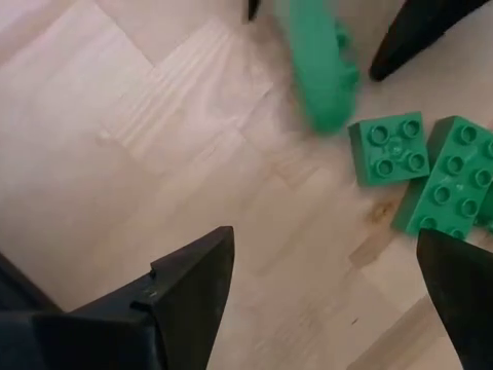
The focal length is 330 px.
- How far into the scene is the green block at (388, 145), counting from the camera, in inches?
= 6.4
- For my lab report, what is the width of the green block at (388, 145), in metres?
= 0.035
